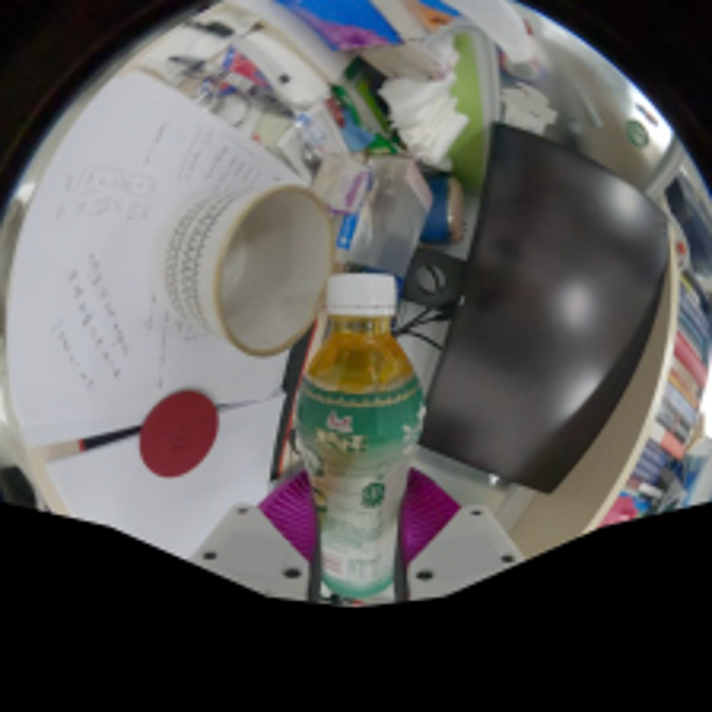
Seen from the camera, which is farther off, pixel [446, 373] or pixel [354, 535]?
pixel [446, 373]

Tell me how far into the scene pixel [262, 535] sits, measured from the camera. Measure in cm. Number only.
7.8

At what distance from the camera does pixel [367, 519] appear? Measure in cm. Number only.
11.0

